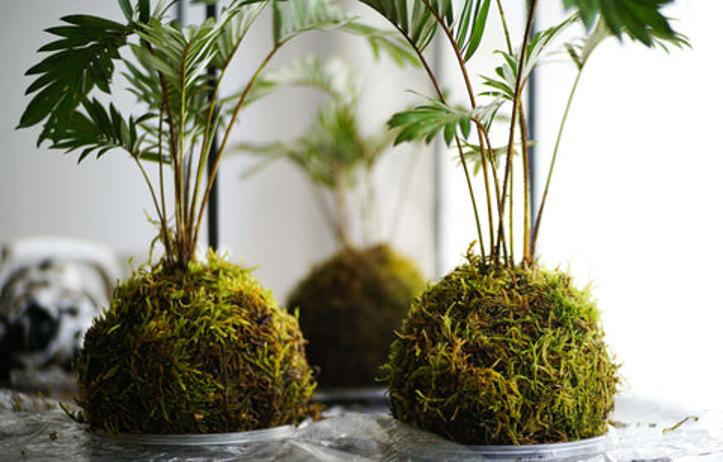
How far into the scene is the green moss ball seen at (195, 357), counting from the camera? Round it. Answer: 53cm
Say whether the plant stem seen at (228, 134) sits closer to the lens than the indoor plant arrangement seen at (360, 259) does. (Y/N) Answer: Y
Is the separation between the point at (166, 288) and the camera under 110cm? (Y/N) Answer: Y
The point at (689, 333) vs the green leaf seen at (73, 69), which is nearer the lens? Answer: The green leaf seen at (73, 69)
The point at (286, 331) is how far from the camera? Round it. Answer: 57cm
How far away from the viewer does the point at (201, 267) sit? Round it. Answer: 57cm
